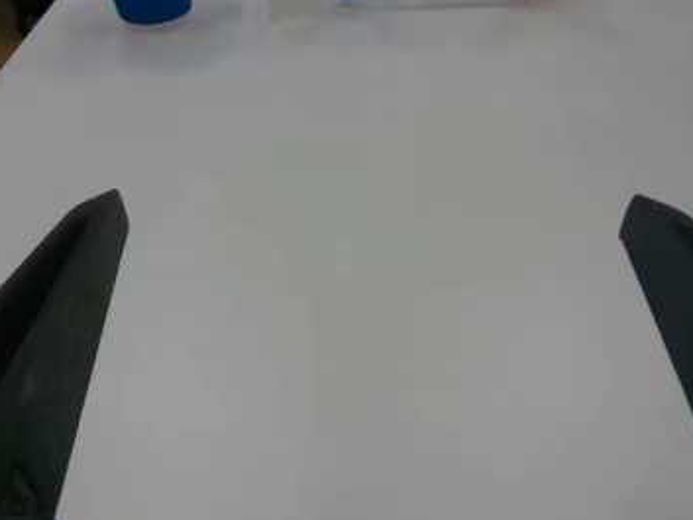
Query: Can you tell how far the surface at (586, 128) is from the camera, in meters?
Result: 0.386 m.
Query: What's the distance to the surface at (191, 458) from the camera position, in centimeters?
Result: 23.6 cm.
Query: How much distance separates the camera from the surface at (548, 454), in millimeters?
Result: 236 mm.
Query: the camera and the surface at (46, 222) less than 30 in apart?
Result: Yes.
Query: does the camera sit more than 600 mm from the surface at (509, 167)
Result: No.
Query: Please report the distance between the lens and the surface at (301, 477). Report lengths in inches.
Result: 9.1 in.
